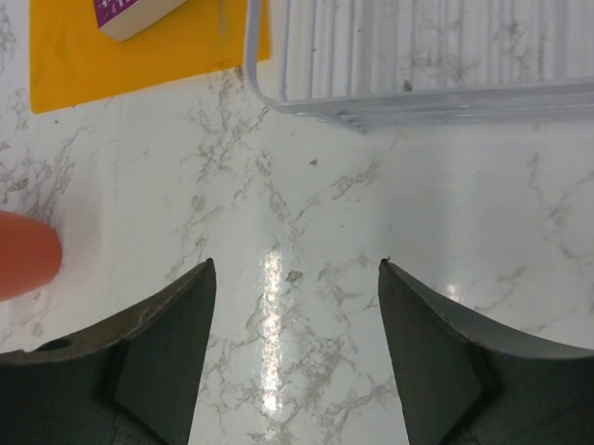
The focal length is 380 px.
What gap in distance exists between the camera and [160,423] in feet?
0.301

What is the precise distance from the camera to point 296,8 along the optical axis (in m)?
0.284

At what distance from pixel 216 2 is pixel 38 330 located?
319mm

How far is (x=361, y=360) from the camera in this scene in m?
0.255

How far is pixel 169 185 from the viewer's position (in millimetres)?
307

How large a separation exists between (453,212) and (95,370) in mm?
226

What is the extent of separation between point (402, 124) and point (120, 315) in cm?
21.7

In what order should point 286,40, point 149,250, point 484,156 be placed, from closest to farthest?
point 484,156, point 286,40, point 149,250

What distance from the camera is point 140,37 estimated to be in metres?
0.322

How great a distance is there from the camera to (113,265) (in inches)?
12.56

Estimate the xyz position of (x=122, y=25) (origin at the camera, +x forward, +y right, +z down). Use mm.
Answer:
(309, -144, -162)

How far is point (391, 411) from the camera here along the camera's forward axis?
0.811 ft

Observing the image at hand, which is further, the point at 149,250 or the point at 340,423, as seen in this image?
the point at 149,250

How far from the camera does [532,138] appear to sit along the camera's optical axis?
232 mm

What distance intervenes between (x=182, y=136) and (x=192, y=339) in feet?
0.737

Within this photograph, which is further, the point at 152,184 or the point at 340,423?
the point at 152,184

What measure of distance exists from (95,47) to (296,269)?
0.270 meters

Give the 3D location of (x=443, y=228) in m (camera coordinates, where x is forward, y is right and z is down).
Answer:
(0.244, 0.095, 0.004)

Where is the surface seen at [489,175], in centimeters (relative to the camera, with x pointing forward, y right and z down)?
(23.8, 12.2, -3.0)

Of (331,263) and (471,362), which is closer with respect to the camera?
(471,362)

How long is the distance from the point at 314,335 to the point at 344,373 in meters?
0.032

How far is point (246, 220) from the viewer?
0.285 meters

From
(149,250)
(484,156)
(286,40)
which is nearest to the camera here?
(484,156)
